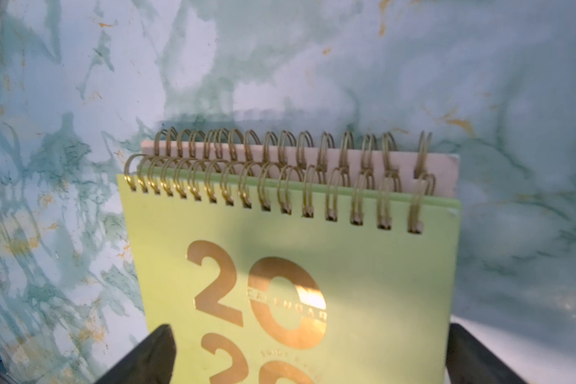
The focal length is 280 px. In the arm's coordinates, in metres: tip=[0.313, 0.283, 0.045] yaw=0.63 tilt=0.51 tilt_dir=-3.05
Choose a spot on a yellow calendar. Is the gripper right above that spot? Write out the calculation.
Yellow calendar: pixel (295, 264)
Spot straight below the gripper: (314, 322)
Gap right in the picture ~ -0.007 m
Gap up in the picture ~ 0.021 m
Picture right, in the arm's axes = (cos(yaw), sin(yaw)) = (cos(0.63), sin(0.63)) = (0.808, 0.589)
Picture up, in the arm's axes = (-sin(yaw), cos(yaw)) = (-0.589, 0.808)
Move = gap right * picture right + gap up * picture up = -0.007 * (0.808, 0.589) + 0.021 * (-0.589, 0.808) = (-0.018, 0.013) m
New position = tip + move = (0.313, 0.283) + (-0.018, 0.013) = (0.295, 0.296) m
Length of the move = sqrt((-0.018)**2 + 0.013**2) = 0.022 m
Lined up (within 0.02 m)? 0.022 >= 0.02, so no
